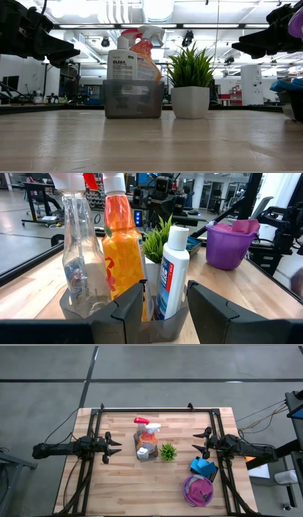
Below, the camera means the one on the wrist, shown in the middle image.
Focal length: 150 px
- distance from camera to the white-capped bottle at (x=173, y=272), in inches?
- 8.2 inches
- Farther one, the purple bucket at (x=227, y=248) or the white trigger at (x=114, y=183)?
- the purple bucket
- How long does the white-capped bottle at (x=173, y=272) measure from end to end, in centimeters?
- 13.8 centimeters
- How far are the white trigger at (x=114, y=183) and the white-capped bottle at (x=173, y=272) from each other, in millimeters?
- 155 millimeters
